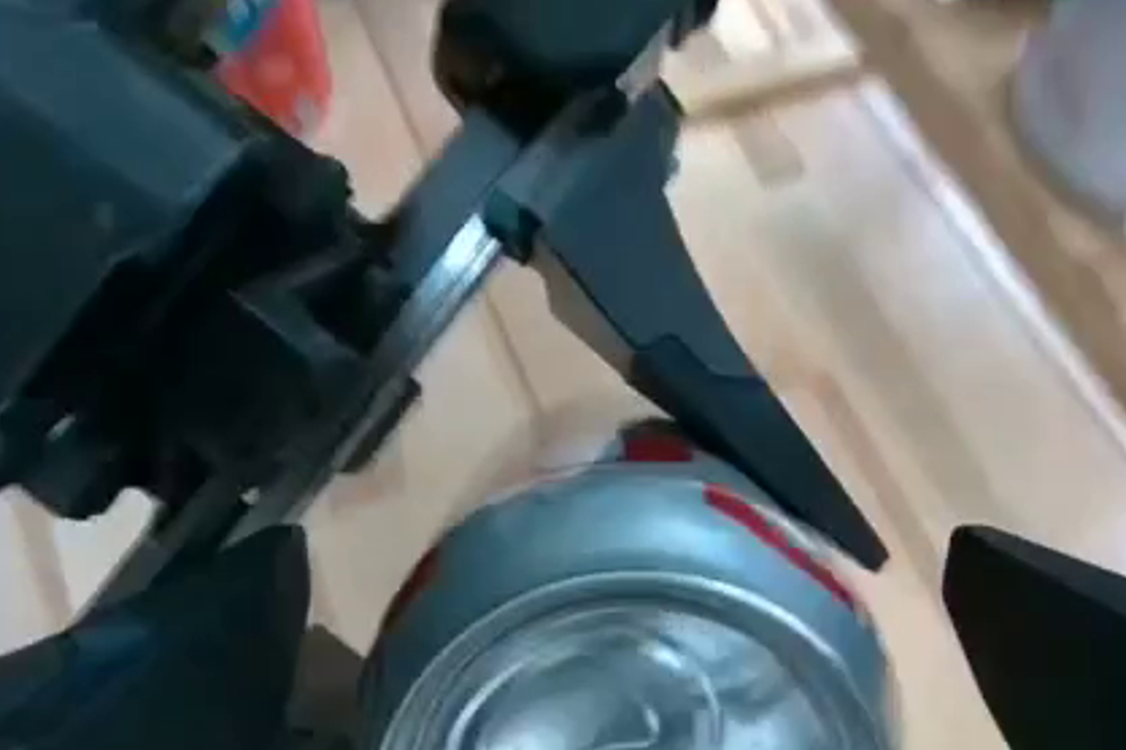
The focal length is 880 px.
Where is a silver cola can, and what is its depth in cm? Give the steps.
Location: (630, 716)
Edges: (368, 667), (887, 667)
Span in the image = 887 - 368 = 519 px
Real span ≈ 5.9 cm
Distance = focal length · real span / span in the image = 880 · 5.9 / 519 = 10.0 cm
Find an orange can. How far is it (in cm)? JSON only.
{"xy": [268, 39], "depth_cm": 35.0}
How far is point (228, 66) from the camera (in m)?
0.351
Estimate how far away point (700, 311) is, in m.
0.136
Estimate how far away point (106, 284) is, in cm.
7.9
